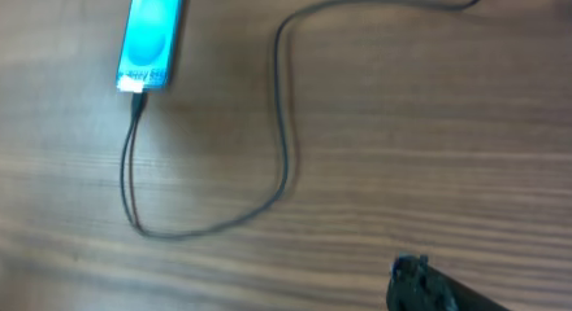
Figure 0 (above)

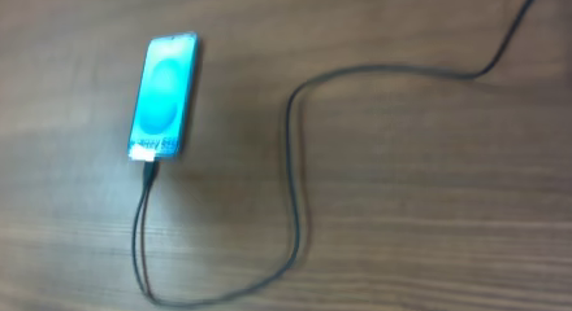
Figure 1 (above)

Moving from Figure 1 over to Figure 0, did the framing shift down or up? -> down
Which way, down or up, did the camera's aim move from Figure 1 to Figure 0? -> down
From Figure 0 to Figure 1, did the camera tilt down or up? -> up
